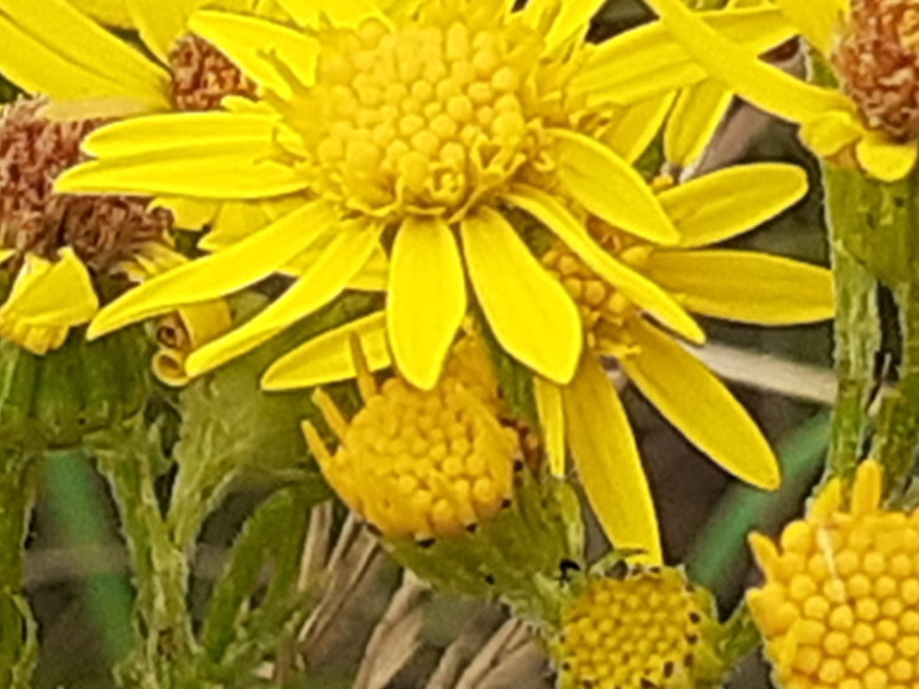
From where this photo was taken, how far away is the yellow flower at x=414, y=140? Answer: I'd say 11.7 cm.
